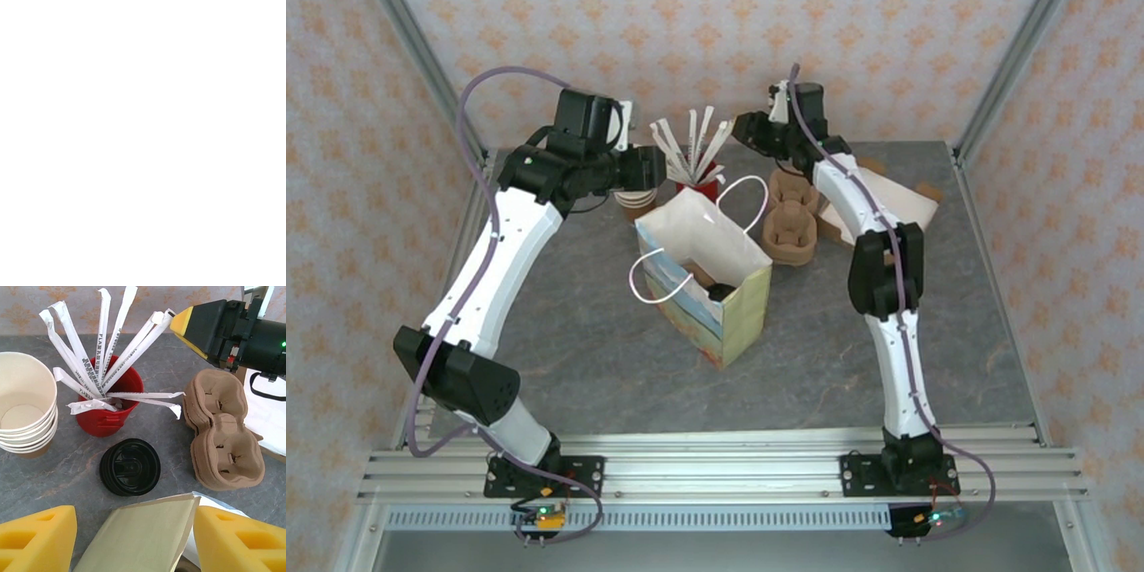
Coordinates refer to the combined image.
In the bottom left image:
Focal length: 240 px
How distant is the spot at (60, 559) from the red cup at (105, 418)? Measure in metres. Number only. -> 0.273
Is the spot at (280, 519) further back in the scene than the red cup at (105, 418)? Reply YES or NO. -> YES
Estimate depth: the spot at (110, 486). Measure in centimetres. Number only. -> 36.1
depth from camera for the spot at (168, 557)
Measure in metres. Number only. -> 0.146
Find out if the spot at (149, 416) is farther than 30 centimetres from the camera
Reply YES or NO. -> YES
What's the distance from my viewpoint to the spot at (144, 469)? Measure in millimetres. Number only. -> 392
